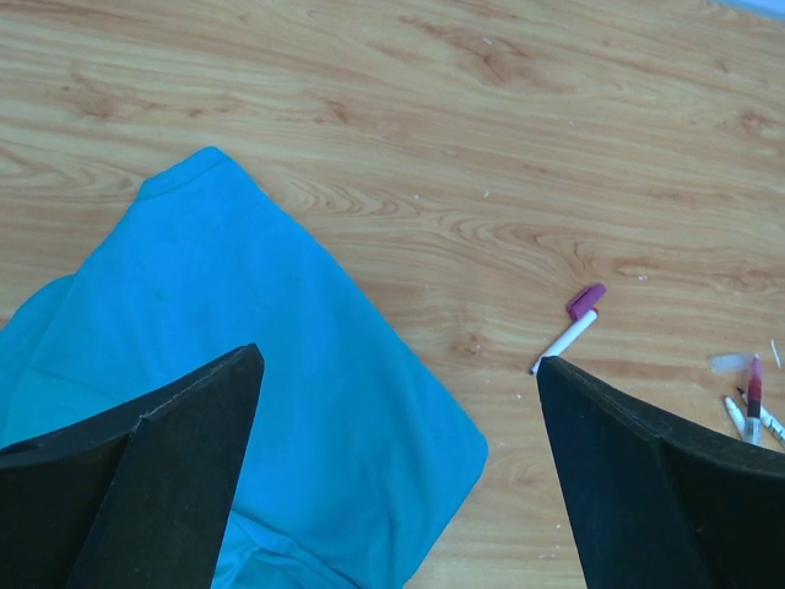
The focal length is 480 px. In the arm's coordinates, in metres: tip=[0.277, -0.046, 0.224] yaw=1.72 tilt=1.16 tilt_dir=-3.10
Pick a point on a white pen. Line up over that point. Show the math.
White pen: pixel (590, 318)
Spot straight below the gripper: (336, 398)
Offset right in the image ~ 0.213 m
Offset up in the image ~ 0.074 m
Image right, in the arm's axes = (cos(yaw), sin(yaw)) = (cos(1.72), sin(1.72)) = (-0.149, 0.989)
Image up, in the arm's axes = (-sin(yaw), cos(yaw)) = (-0.989, -0.149)
Move = offset right * image right + offset up * image up = 0.213 * (-0.149, 0.989) + 0.074 * (-0.989, -0.149) = (-0.105, 0.200) m
Target = tip + move = (0.277, -0.046) + (-0.105, 0.200) = (0.172, 0.154) m
Distance to move = sqrt((-0.105)**2 + 0.200**2) = 0.226 m
Lined up before moving (within 0.02 m)? 0.226 >= 0.02, so no
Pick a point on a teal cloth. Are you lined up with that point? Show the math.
Teal cloth: pixel (366, 457)
Spot straight below the gripper: (336, 398)
Offset right in the image ~ 0.022 m
Offset up in the image ~ -0.039 m
Image right, in the arm's axes = (cos(yaw), sin(yaw)) = (cos(1.72), sin(1.72)) = (-0.149, 0.989)
Image up, in the arm's axes = (-sin(yaw), cos(yaw)) = (-0.989, -0.149)
Move = offset right * image right + offset up * image up = 0.022 * (-0.149, 0.989) + (-0.039) * (-0.989, -0.149) = (0.035, 0.028) m
Target = tip + move = (0.277, -0.046) + (0.035, 0.028) = (0.312, -0.018) m
Distance to move = sqrt(0.035**2 + 0.028**2) = 0.045 m
Lined up (within 0.02 m)? 0.045 >= 0.02, so no
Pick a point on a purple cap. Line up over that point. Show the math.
Purple cap: pixel (593, 293)
Spot straight below the gripper: (336, 398)
Offset right in the image ~ 0.218 m
Offset up in the image ~ 0.097 m
Image right, in the arm's axes = (cos(yaw), sin(yaw)) = (cos(1.72), sin(1.72)) = (-0.149, 0.989)
Image up, in the arm's axes = (-sin(yaw), cos(yaw)) = (-0.989, -0.149)
Move = offset right * image right + offset up * image up = 0.218 * (-0.149, 0.989) + 0.097 * (-0.989, -0.149) = (-0.128, 0.201) m
Target = tip + move = (0.277, -0.046) + (-0.128, 0.201) = (0.149, 0.155) m
Distance to move = sqrt((-0.128)**2 + 0.201**2) = 0.238 m
Lined up before moving (within 0.02 m)? 0.238 >= 0.02, so no
